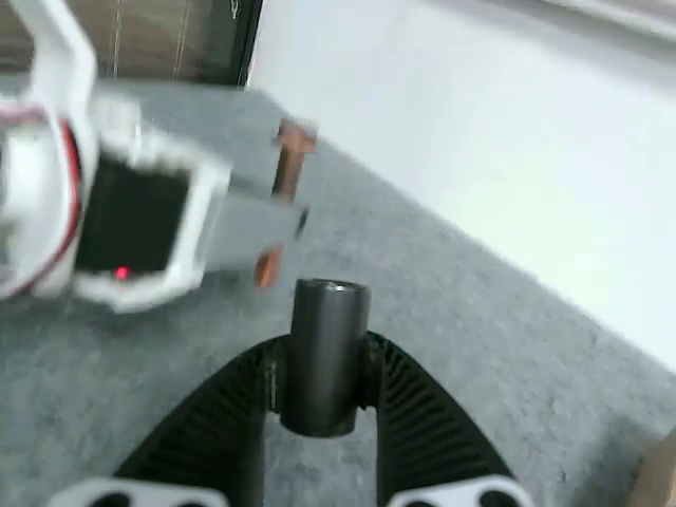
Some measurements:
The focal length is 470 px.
1. Quick check: width of the black sleeve?
1) 1.9 cm
2) 3.3 cm
1)
2. I want to know how far the black sleeve is from the camera.
1) 11.6 cm
2) 6.7 cm
1)
3. How long is the black sleeve?
1) 15.4 cm
2) 9.6 cm
3) 6.1 cm
4) 3.8 cm
4)
